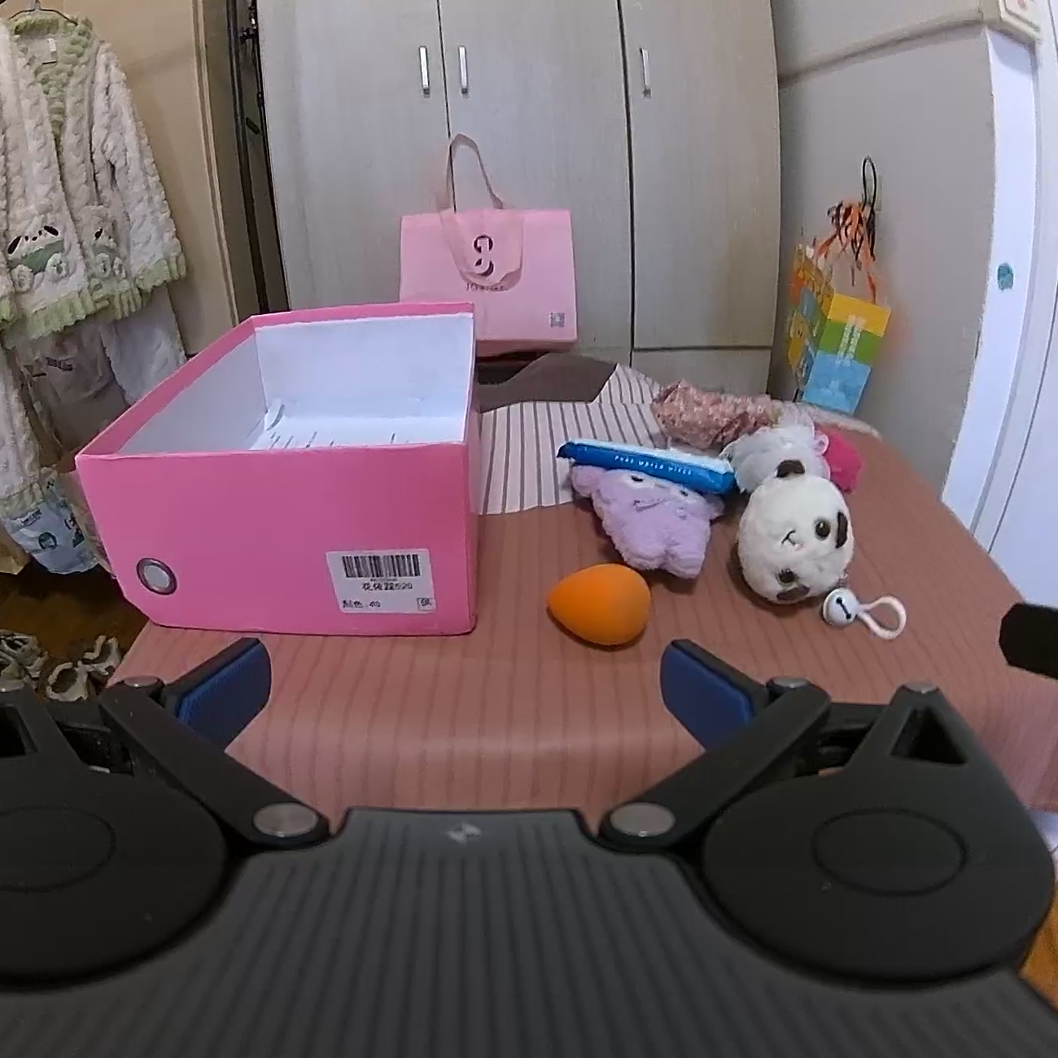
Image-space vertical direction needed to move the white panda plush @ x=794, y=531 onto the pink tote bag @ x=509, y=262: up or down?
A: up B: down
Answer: A: up
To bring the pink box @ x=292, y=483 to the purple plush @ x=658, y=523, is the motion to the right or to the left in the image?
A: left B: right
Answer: B: right
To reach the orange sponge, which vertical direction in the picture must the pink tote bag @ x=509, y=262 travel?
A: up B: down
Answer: B: down
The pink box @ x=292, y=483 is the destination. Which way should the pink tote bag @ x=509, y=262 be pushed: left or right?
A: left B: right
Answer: A: left
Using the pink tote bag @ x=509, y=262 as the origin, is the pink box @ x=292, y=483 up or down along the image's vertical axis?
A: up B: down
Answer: B: down
